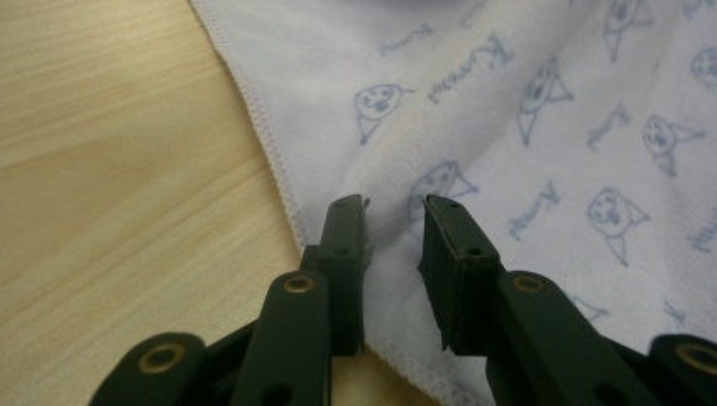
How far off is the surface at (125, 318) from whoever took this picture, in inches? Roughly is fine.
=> 4 inches
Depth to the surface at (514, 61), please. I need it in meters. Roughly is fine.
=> 0.13 meters
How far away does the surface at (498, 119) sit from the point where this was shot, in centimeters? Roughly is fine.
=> 13 centimeters
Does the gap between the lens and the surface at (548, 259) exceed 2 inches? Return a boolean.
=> true
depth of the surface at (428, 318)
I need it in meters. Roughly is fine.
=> 0.09 meters
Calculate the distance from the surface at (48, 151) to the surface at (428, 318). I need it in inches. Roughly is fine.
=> 5 inches
